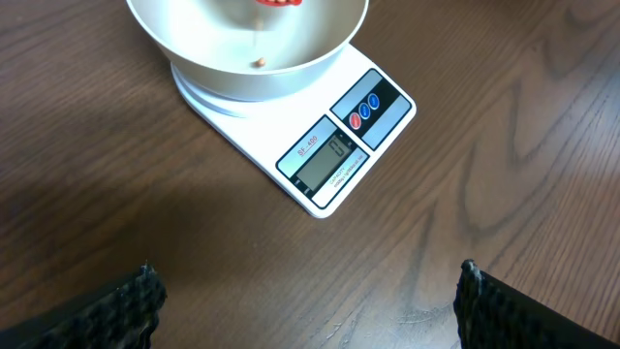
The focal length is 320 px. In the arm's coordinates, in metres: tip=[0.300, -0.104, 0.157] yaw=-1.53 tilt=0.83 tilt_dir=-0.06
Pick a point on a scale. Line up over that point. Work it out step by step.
Scale: pixel (315, 135)
Where the gripper would land: (286, 292)
Offset right in the image: about 0.019 m
Offset up in the image: about 0.127 m
Image right, in the arm's axes = (cos(yaw), sin(yaw)) = (cos(-1.53), sin(-1.53)) = (0.041, -0.999)
Image up, in the arm's axes = (-sin(yaw), cos(yaw)) = (0.999, 0.041)
Move = offset right * image right + offset up * image up = 0.019 * (0.041, -0.999) + 0.127 * (0.999, 0.041) = (0.128, -0.014) m
Target = tip + move = (0.300, -0.104) + (0.128, -0.014) = (0.428, -0.118) m
Length of the move = sqrt(0.128^2 + (-0.014)^2) = 0.129 m
Lined up to begin with (within 0.02 m)? 0.129 >= 0.02, so no
